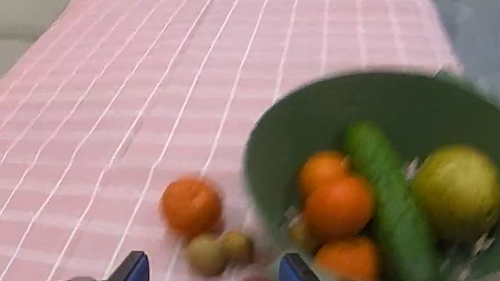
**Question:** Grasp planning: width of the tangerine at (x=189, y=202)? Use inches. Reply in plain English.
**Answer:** That'd be about 1.8 inches.

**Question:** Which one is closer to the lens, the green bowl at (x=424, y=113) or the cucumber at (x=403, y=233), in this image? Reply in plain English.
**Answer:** I'd say the cucumber.

